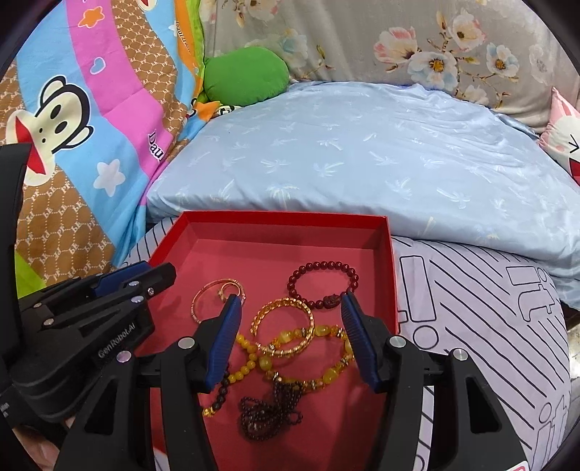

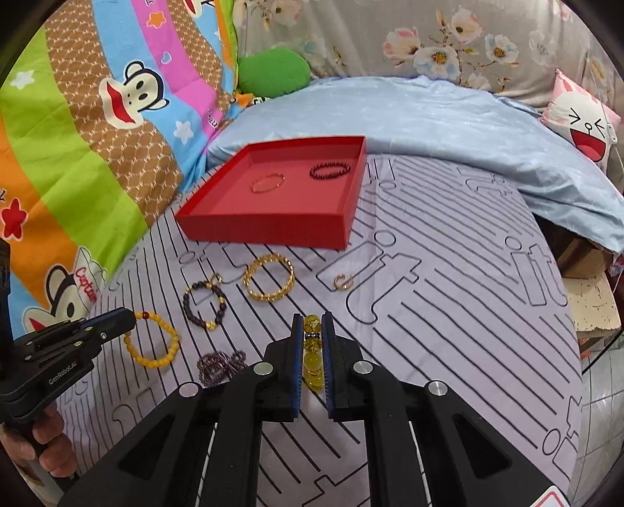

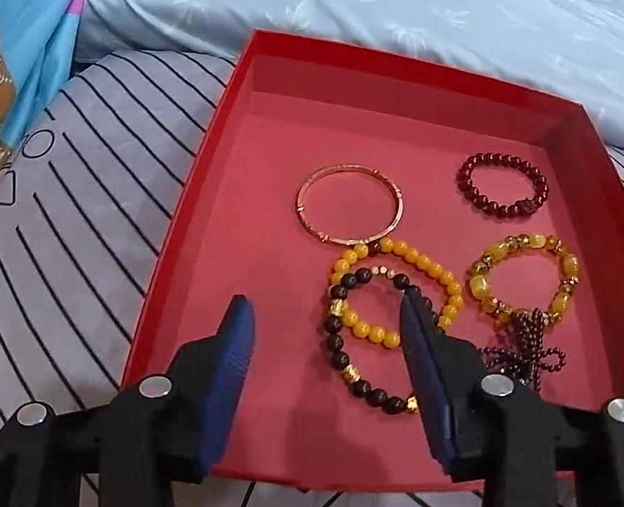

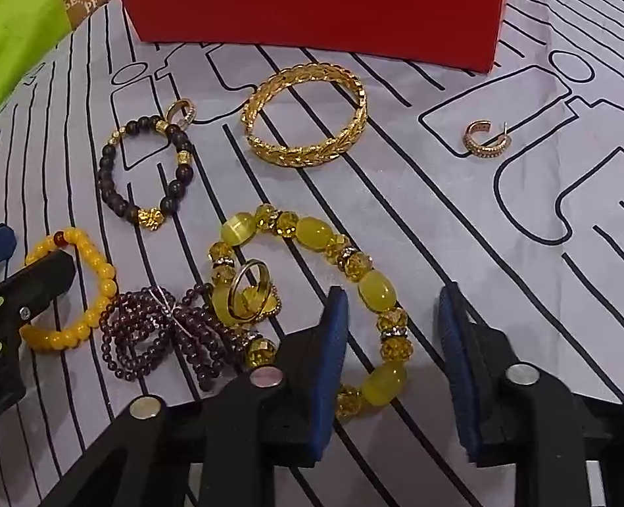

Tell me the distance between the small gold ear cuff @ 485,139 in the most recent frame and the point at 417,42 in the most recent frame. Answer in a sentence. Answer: As the crow flies, the small gold ear cuff @ 485,139 in the most recent frame to the point at 417,42 in the most recent frame is 6.1 cm.
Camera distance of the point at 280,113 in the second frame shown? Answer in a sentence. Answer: The range from the camera to the point at 280,113 in the second frame shown is 61.4 cm.
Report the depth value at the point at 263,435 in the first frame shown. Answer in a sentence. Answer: In camera coordinates, the point at 263,435 in the first frame shown has a depth of 12.5 cm.
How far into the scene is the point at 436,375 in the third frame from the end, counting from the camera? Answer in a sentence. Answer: Seen from the camera, the point at 436,375 in the third frame from the end lies at a depth of 16.5 cm.
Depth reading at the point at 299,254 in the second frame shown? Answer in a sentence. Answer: The scene depth at the point at 299,254 in the second frame shown is 27.9 cm.
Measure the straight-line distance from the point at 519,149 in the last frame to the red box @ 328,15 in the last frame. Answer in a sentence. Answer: The direct distance between the point at 519,149 in the last frame and the red box @ 328,15 in the last frame works out to 11.3 cm.
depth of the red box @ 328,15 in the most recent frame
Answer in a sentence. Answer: The image puts the red box @ 328,15 in the most recent frame at a depth of 17.5 cm.
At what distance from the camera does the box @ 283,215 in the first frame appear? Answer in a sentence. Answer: The camera is separated from the box @ 283,215 in the first frame by 23.3 cm.
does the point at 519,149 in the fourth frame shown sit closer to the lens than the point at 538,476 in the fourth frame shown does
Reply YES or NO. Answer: NO
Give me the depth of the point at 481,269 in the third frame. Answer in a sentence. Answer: The point at 481,269 in the third frame is at a depth of 22.4 cm.
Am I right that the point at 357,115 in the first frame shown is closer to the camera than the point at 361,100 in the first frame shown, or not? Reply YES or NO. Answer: YES
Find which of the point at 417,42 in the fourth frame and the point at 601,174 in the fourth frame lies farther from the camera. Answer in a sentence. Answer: Measured from the camera, the farther of the point at 417,42 in the fourth frame and the point at 601,174 in the fourth frame is the point at 417,42 in the fourth frame.
